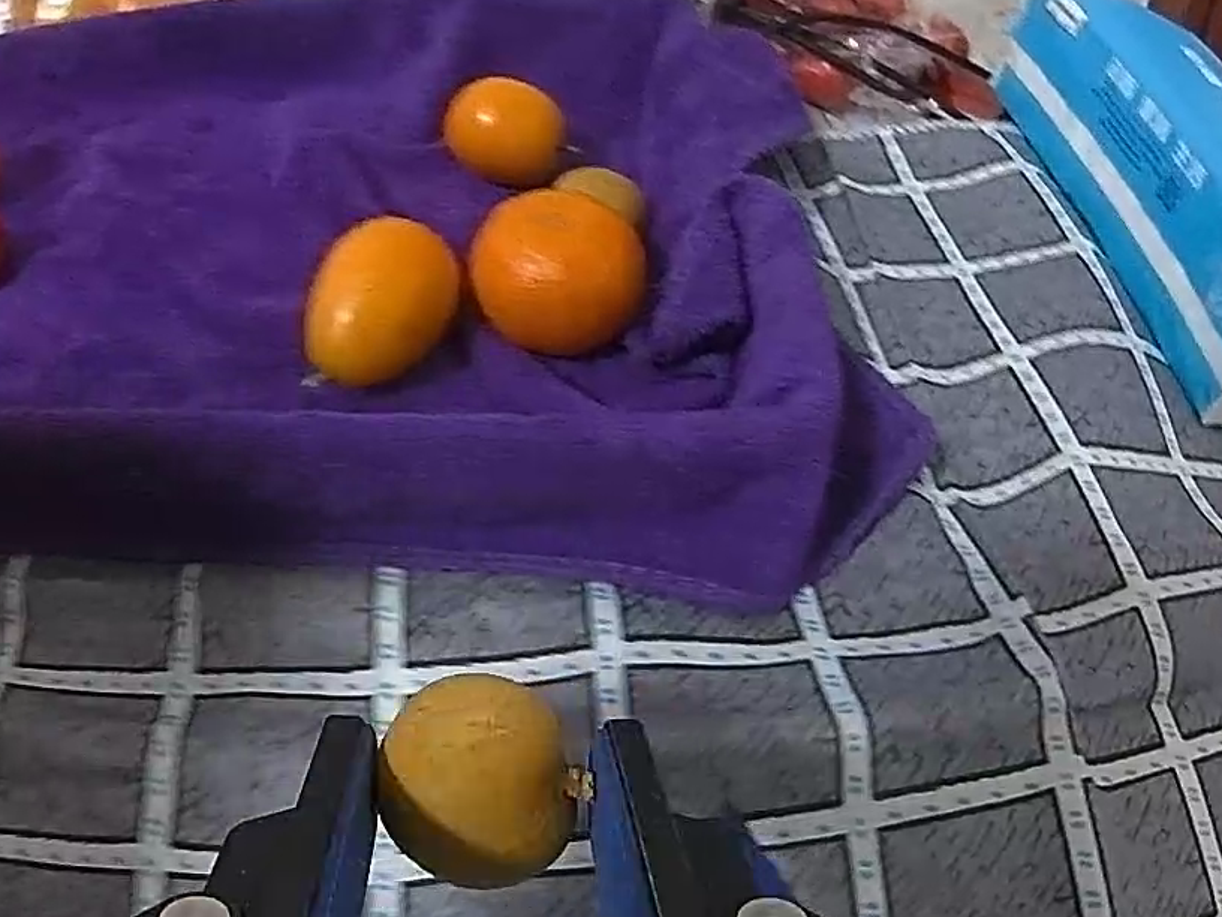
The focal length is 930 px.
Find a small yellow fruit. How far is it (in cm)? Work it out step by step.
Location: (479, 800)
Opposite edges: (433, 682), (521, 882)
Size in pixels = √((521 − 433)² + (882 − 682)²) = 219 px
Physical size ≈ 2.8 cm
Distance from the camera = focal length × physical size / size in pixels = 930 × 2.8 / 219 = 11.9 cm
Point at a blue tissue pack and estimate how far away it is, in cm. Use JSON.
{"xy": [1201, 198], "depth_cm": 18.6}
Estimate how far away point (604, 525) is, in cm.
17.1
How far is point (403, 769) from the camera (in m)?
0.11
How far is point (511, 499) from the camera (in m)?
0.17
